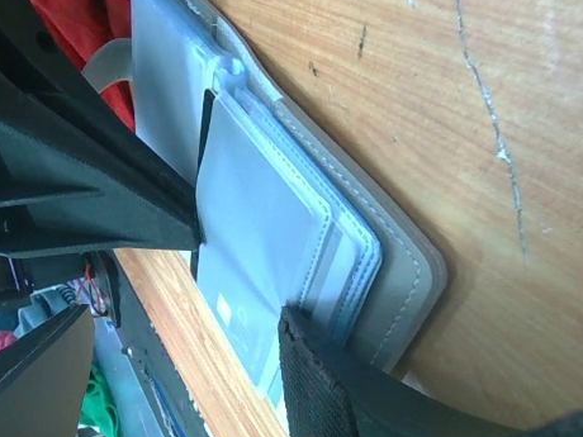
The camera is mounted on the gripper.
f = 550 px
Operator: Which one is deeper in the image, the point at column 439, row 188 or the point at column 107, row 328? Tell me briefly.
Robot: The point at column 107, row 328 is the farther one.
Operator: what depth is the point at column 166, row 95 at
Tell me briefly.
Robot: 18.4 centimetres.
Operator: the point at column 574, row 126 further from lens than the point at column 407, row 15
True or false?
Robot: false
